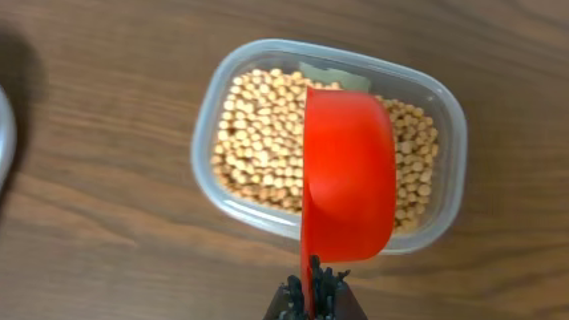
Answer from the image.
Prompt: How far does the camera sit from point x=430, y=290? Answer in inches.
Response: It's roughly 11.9 inches from the lens.

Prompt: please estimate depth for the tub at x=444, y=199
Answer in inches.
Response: Around 9.9 inches.

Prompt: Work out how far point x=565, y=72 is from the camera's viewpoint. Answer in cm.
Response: 36.7 centimeters, roughly.

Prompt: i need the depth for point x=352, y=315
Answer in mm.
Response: Somewhere near 74 millimeters.

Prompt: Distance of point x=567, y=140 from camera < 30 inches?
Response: yes

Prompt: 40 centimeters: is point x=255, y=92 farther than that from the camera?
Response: no

